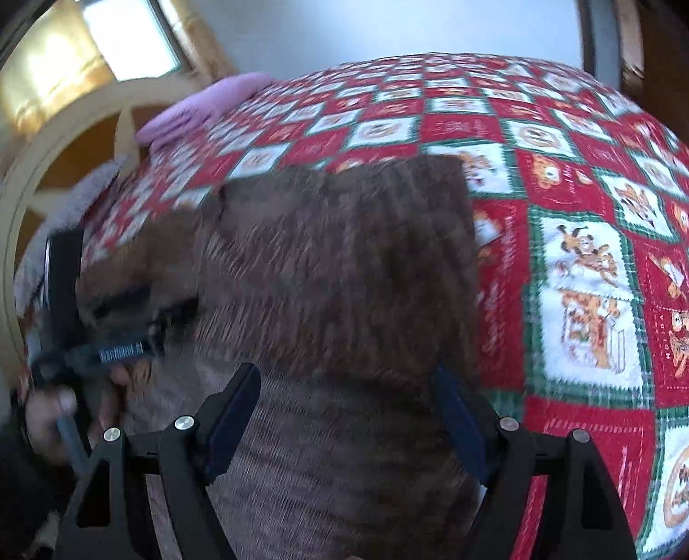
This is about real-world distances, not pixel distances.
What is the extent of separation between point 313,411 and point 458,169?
7.51 inches

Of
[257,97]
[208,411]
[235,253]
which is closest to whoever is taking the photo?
[208,411]

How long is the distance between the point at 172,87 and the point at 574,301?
1773 millimetres

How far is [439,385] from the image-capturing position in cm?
9.5

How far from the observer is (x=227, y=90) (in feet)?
2.814

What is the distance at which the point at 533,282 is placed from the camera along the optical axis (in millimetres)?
138

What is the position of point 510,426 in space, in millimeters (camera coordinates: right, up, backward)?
(49, -43, -63)

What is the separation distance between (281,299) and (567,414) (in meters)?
0.181

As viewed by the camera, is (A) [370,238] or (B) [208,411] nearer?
(B) [208,411]

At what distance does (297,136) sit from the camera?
1.299ft

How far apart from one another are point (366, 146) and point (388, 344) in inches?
9.43

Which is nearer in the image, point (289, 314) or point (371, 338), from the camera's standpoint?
point (371, 338)

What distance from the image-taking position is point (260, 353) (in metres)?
0.157

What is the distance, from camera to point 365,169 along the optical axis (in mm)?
237

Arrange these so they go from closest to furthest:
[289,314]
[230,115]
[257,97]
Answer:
[289,314] < [230,115] < [257,97]

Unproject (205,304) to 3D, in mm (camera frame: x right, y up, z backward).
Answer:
(-113, -19, -204)

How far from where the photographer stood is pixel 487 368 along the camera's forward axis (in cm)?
11.8

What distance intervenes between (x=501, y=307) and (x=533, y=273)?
0.116 feet

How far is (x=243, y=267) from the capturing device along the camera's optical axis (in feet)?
0.701

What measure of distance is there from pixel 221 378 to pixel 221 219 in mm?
208

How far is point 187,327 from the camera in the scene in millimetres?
196

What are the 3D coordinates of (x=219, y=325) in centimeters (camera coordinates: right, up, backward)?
(-9.1, -3.2, -18.4)

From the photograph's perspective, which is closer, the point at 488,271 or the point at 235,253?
the point at 488,271
